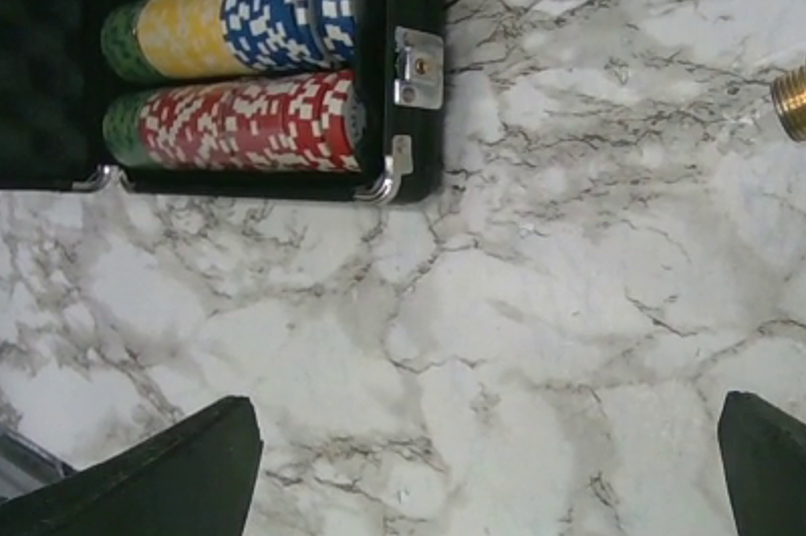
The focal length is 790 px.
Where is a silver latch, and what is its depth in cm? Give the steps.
Location: (420, 51)
Endpoints: (418, 107), (421, 32)
Size in the image = sqrt((421 - 418)^2 + (107 - 32)^2) = 75 px
Physical size: about 2.8 cm
Depth = focal length * physical size / size in the image = 790 * 2.8 / 75 = 29.5 cm
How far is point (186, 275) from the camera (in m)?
0.452
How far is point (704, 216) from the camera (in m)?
0.264
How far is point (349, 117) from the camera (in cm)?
29.7
